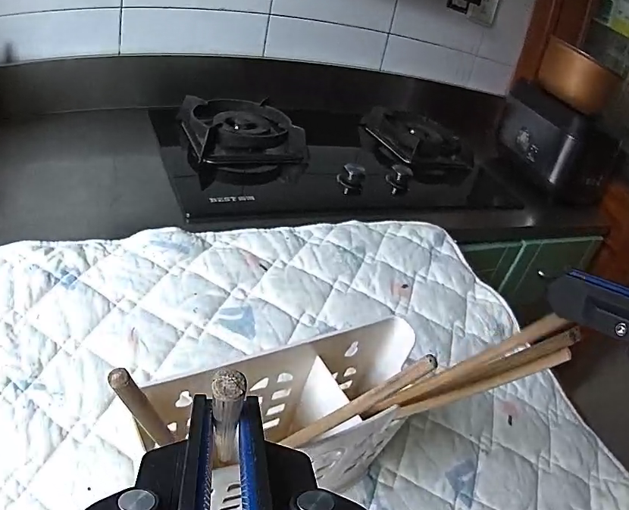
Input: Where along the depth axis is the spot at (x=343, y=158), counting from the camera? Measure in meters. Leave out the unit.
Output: 0.944
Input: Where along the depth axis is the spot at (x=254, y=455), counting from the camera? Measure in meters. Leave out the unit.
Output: 0.089
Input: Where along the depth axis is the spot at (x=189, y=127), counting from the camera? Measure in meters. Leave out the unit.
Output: 0.831
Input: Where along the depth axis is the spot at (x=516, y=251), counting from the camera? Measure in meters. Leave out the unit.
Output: 0.962
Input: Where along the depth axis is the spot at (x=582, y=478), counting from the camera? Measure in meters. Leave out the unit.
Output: 0.418
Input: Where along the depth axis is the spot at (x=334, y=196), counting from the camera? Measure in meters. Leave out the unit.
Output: 0.805
